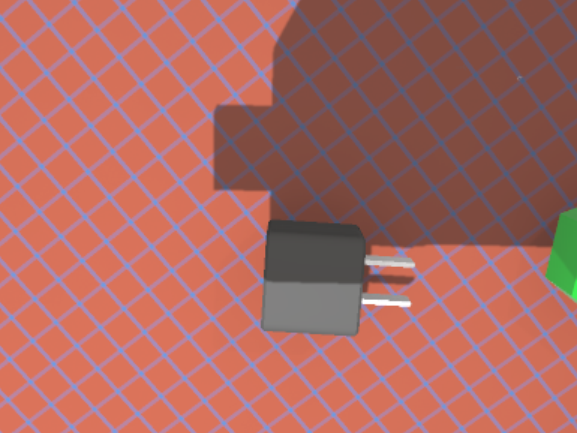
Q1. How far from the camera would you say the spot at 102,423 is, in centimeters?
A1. 22.1 cm

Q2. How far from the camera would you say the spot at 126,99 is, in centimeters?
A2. 19.9 cm

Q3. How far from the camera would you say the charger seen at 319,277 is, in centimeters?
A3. 18.5 cm

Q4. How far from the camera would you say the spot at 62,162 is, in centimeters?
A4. 20.3 cm

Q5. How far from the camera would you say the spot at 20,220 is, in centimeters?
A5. 20.7 cm

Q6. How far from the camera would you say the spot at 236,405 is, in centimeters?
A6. 22.0 cm

